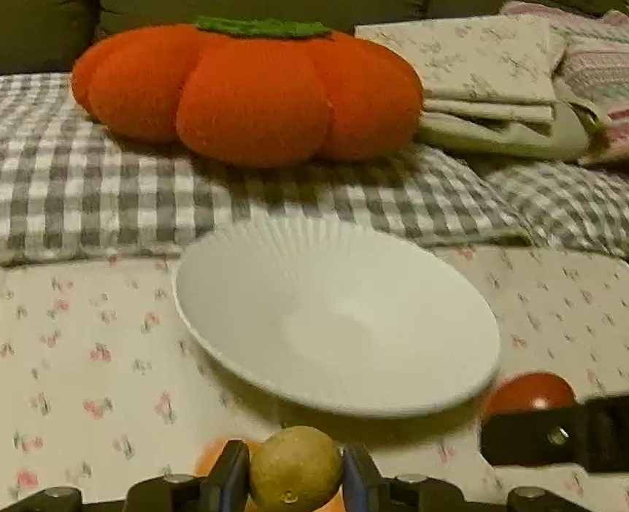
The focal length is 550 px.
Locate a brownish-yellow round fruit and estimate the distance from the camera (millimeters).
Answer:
(295, 472), 131 millimeters

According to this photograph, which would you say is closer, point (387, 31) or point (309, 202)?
point (309, 202)

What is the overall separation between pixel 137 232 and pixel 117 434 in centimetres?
18.6

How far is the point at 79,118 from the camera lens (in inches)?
20.73

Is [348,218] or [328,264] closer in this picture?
[328,264]

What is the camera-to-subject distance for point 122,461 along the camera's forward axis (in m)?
0.249

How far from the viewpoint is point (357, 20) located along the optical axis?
87.7cm

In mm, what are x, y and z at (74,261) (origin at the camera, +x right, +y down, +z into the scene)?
(-185, 0, 394)

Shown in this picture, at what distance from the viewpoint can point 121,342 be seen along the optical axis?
1.065 ft

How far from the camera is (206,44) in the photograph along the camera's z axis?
18.03 inches

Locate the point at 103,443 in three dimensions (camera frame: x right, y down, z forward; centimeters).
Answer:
(-11.1, 9.6, 25.7)

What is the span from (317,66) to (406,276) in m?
0.201

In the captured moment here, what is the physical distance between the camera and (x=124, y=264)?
0.399 metres

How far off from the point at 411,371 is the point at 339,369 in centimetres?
4.4

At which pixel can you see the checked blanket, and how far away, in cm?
(13,187), 39.4 cm

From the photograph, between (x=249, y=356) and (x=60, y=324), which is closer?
(x=249, y=356)

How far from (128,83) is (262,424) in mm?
302

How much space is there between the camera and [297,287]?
0.387 m

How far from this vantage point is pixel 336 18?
0.871m
